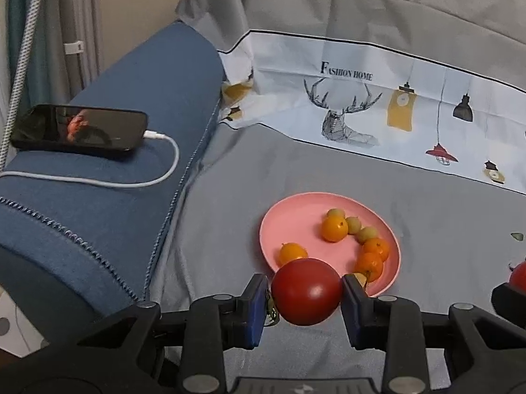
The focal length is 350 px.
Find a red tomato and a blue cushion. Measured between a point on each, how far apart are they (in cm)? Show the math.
Red tomato: at (306, 287), depth ≈ 13.6 cm
Blue cushion: at (84, 247), depth ≈ 25.7 cm
Offset across the image ≈ 19.2 cm
Depth offset = 25.7 - 13.6 = 12.1 cm
Distance = √(offset across the image² + depth offset²) = √(19.2² + 12.1²) = 22.7 cm
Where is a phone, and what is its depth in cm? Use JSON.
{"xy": [104, 132], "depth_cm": 33.1}
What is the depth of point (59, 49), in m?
0.651
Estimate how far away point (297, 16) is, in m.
0.699
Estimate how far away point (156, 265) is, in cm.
38.9
